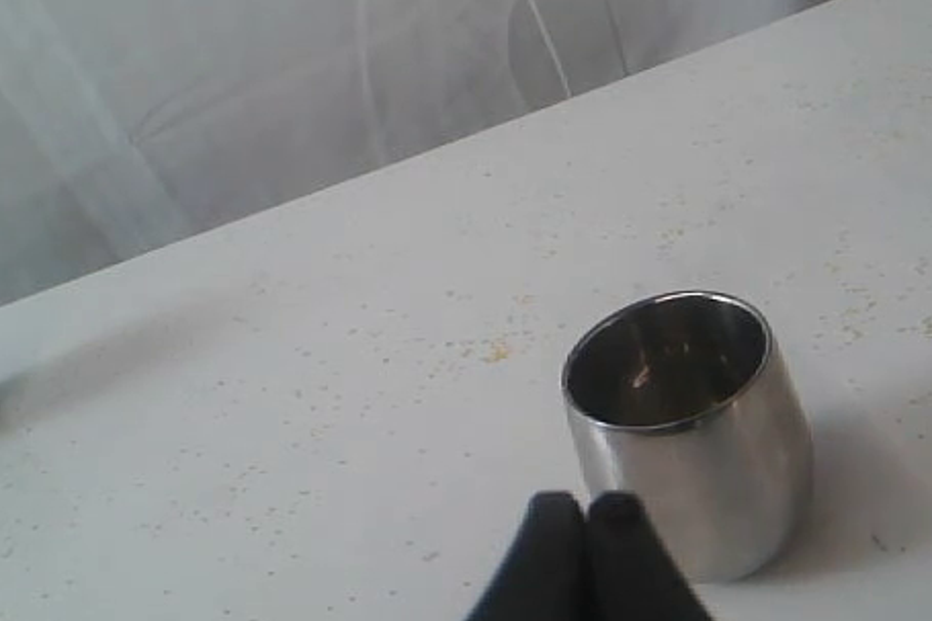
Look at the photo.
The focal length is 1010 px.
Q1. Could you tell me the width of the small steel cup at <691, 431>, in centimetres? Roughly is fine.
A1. 7 centimetres

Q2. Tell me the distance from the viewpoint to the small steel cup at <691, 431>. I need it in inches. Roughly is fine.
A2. 11 inches

